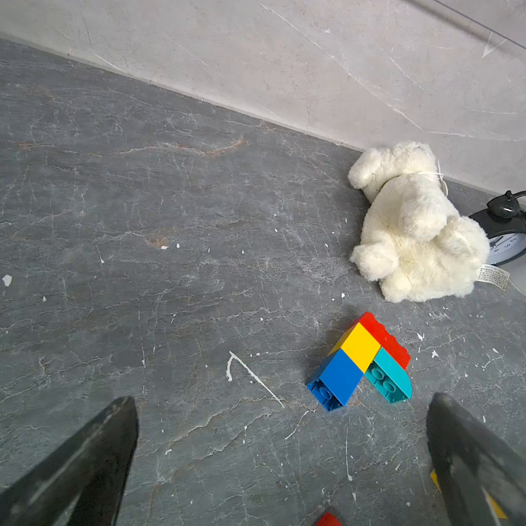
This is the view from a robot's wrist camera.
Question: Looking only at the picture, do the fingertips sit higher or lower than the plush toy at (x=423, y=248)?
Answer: lower

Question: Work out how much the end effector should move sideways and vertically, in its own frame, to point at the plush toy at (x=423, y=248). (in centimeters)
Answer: 17.3 cm to the right, then 7.8 cm down

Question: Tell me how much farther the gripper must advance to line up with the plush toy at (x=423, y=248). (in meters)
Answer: 0.262 m

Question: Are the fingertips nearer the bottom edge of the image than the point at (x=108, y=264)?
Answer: yes

